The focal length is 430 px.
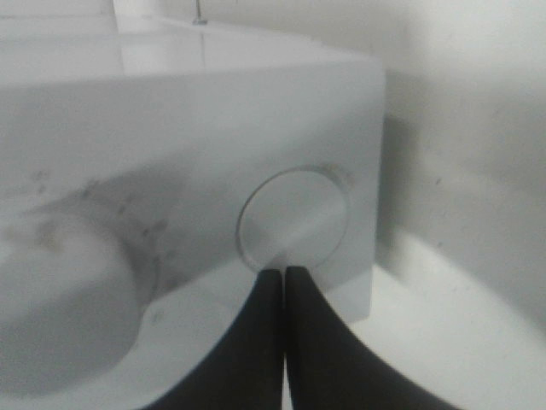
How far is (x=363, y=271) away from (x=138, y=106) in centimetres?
8.5

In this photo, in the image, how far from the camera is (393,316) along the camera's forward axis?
15.4cm

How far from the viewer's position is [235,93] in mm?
96

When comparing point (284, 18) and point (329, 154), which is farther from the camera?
point (284, 18)

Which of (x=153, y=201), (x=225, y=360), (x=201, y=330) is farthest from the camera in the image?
(x=201, y=330)

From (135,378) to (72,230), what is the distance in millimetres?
50

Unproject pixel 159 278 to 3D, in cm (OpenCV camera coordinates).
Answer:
(-2.8, 2.2, 10.5)

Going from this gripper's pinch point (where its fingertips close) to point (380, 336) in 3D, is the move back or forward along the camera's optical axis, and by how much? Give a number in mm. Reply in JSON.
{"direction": "forward", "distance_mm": 43}

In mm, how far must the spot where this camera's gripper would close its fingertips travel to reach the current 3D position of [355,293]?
32

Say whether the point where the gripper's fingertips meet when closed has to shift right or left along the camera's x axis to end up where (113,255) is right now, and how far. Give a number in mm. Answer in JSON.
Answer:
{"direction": "left", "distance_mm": 33}

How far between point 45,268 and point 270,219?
0.176ft

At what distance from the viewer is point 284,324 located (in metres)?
0.097

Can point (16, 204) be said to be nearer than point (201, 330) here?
Yes

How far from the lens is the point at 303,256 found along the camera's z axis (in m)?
0.122

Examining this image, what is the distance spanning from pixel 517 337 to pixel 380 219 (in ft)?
0.188

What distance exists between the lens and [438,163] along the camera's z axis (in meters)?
0.125

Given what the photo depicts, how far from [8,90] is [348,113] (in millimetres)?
75

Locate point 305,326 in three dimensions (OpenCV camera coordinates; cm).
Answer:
(0.7, 2.8, 8.7)

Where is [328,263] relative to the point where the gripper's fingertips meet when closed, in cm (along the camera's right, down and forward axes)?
(1.6, -0.9, 0.7)

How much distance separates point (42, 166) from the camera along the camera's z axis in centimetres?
8.5

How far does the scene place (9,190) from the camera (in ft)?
0.276

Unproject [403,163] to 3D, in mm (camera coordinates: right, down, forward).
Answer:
(42, -8, 138)

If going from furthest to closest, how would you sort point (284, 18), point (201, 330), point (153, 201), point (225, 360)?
1. point (284, 18)
2. point (201, 330)
3. point (153, 201)
4. point (225, 360)

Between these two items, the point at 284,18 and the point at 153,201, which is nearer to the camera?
the point at 153,201

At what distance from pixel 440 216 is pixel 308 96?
0.184 ft

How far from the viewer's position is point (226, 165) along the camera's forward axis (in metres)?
0.101

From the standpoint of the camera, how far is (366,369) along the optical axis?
0.072 m
